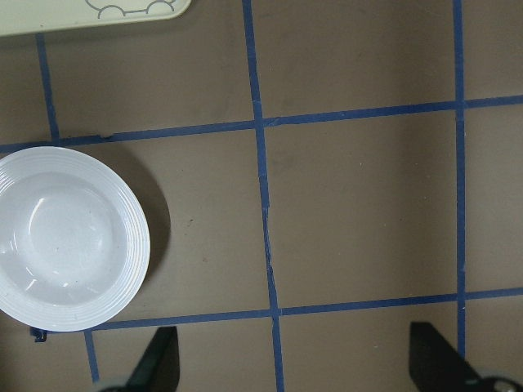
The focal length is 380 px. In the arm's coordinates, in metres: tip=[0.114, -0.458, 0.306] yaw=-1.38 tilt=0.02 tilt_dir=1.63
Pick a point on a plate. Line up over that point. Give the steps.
Plate: pixel (75, 244)
Going straight down, the gripper lands at: (278, 220)
Gap right in the picture ≈ -0.252 m
Gap up in the picture ≈ -0.026 m
Picture right, in the arm's axes = (cos(yaw), sin(yaw)) = (cos(-1.38), sin(-1.38)) = (0.190, -0.982)
Picture up, in the arm's axes = (-sin(yaw), cos(yaw)) = (0.982, 0.190)
Move = gap right * picture right + gap up * picture up = -0.252 * (0.190, -0.982) + (-0.026) * (0.982, 0.190) = (-0.073, 0.243) m
New position = tip + move = (0.114, -0.458) + (-0.073, 0.243) = (0.041, -0.215) m
Distance to move = sqrt((-0.073)^2 + 0.243^2) = 0.254 m
Already lined up (within 0.02 m)? 0.254 >= 0.02, so no
